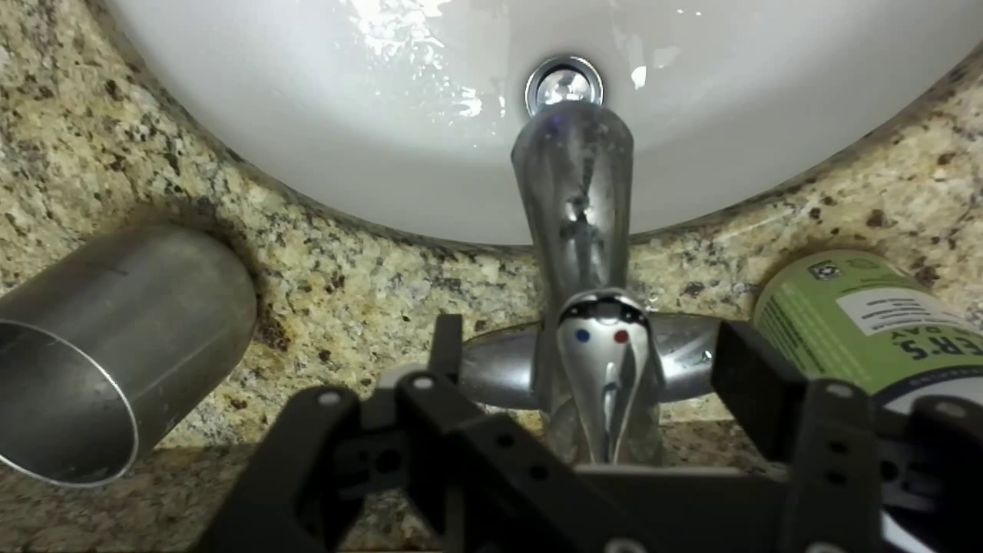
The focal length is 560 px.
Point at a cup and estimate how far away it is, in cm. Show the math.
Location: (165, 295)
Edge pixels: (42, 272), (176, 424)
Apparent size = sqrt((176 - 42)**2 + (424 - 272)**2) = 203 px
Physical size ~ 8.1 cm
Depth = focal length * physical size / apparent size = 560 * 8.1 / 203 = 22.3 cm
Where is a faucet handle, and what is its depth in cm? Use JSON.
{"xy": [607, 372], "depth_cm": 17.7}
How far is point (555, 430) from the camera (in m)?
0.231
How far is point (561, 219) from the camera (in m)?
0.186
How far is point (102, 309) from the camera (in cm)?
21.6
